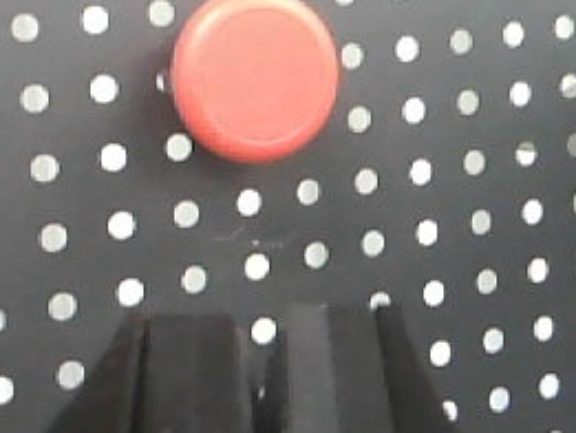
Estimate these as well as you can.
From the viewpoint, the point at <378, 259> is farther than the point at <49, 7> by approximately 4cm.
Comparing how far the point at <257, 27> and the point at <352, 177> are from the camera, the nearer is the point at <257, 27>.
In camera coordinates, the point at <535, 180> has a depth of 29cm.
